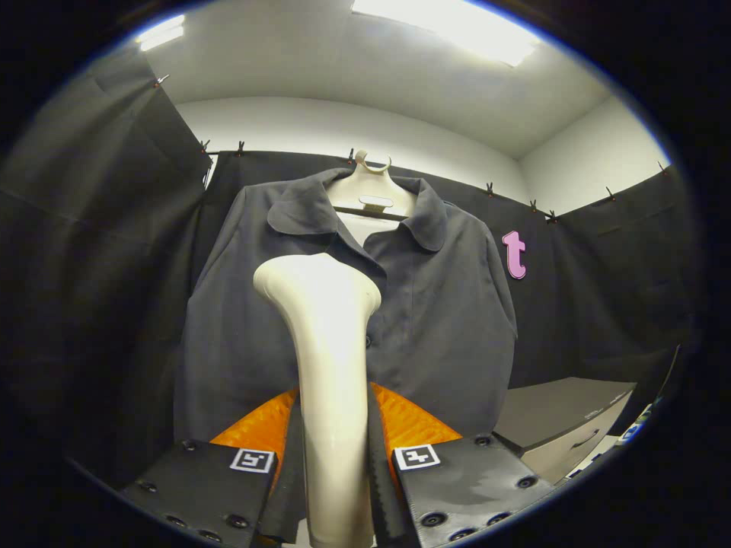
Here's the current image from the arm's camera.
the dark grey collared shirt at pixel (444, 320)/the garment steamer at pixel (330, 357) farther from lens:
The dark grey collared shirt.
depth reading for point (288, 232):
30.4 centimeters.
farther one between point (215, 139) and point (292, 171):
Point (215, 139).
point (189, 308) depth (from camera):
22.5 centimeters.
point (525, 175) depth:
225.9 centimeters.
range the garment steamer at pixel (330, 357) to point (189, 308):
20.9 centimeters.
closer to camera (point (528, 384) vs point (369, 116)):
Point (528, 384).
